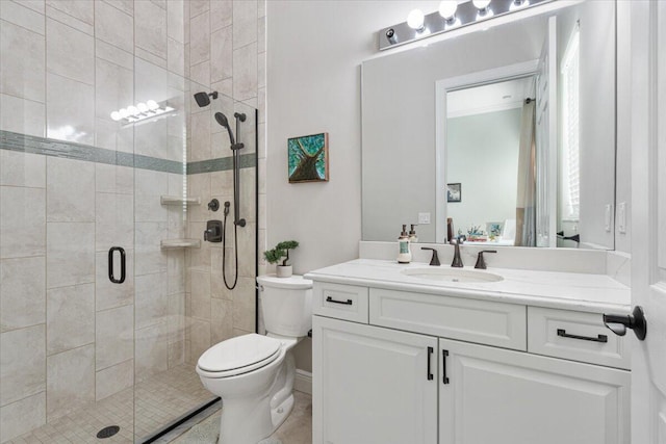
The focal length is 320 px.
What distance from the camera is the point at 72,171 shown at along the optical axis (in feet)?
6.29

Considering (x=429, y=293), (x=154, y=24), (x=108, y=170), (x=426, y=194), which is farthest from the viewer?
(x=154, y=24)

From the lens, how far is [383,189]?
1.84m

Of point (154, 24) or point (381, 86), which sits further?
point (154, 24)

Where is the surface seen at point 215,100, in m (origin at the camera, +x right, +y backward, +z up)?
(-0.81, -2.19, 0.84)

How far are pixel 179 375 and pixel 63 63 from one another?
2.06m

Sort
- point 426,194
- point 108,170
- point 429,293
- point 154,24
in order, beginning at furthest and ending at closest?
point 154,24, point 108,170, point 426,194, point 429,293

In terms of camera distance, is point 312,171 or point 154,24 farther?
point 154,24

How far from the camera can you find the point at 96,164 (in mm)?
2012

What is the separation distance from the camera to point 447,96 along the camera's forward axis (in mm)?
1673

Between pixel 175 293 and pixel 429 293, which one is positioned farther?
pixel 175 293

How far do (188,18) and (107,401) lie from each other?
2.94 meters

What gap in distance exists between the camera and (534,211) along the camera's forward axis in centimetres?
149

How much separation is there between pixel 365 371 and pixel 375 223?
0.84 m

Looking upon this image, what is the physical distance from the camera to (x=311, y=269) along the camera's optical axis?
83.4 inches

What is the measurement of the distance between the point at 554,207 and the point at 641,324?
3.19ft

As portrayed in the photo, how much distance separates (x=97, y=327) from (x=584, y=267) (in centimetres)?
269

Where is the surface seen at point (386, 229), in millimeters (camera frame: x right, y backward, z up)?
(313, -1844, -43)

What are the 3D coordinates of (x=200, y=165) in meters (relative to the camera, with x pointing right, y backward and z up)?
(-0.91, -2.17, 0.39)

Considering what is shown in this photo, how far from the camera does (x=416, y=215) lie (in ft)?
5.77

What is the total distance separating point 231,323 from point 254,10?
7.52 feet

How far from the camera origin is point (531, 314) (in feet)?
3.31

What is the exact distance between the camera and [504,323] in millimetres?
1053
